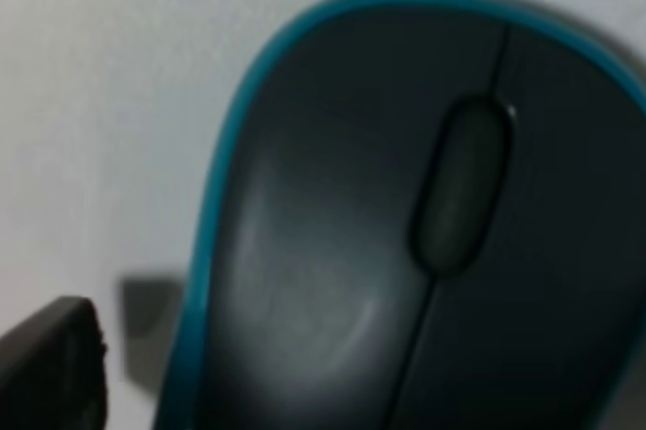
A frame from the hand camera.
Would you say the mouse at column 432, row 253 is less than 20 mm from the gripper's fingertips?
nope

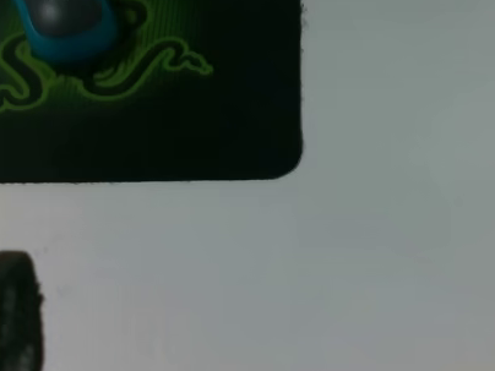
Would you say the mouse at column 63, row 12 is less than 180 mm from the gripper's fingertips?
nope

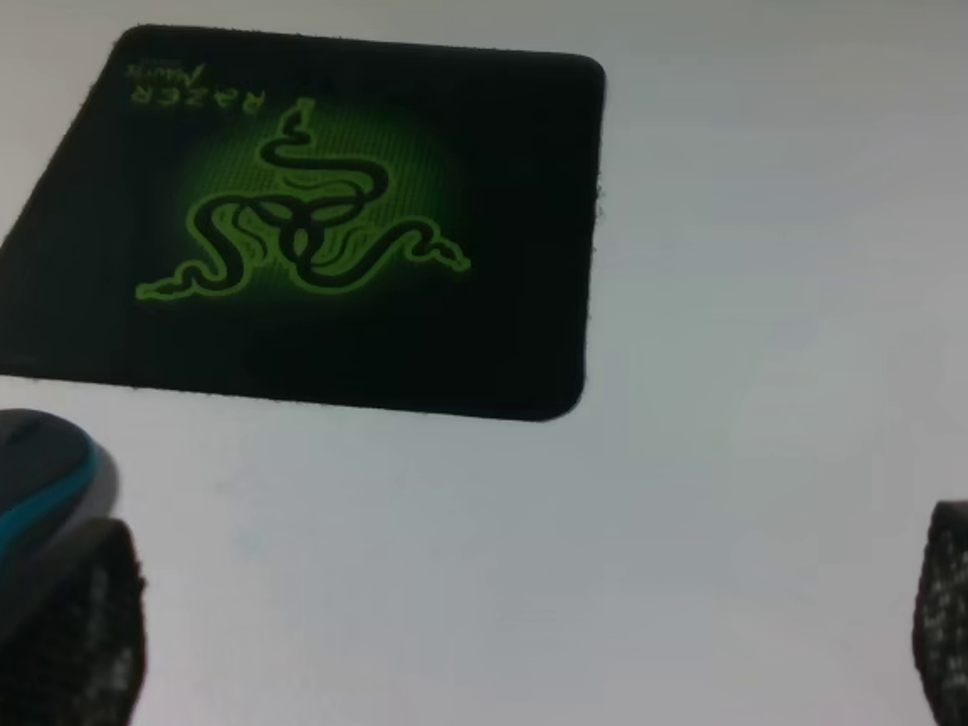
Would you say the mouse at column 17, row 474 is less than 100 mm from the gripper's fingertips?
nope

